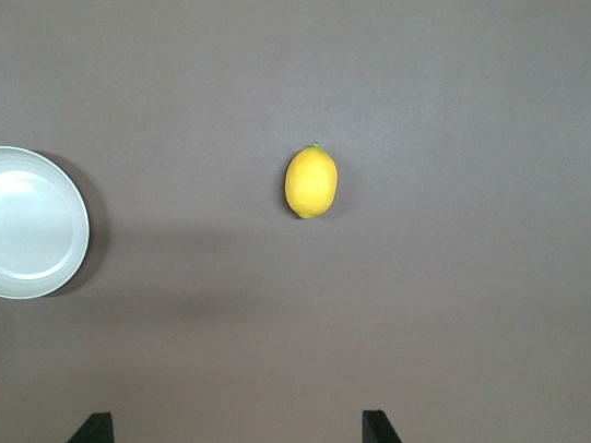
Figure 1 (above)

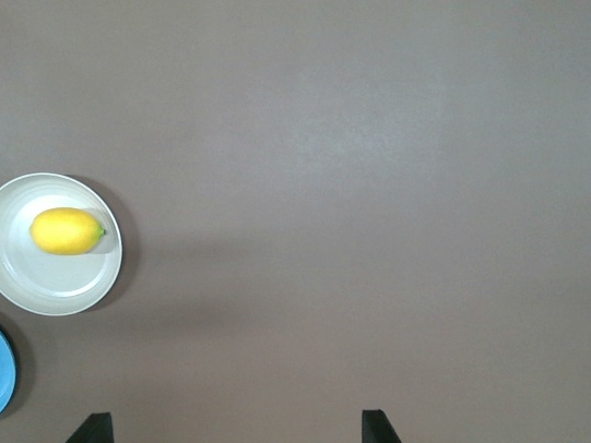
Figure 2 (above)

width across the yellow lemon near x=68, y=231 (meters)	0.060
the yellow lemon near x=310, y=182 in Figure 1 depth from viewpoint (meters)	0.500
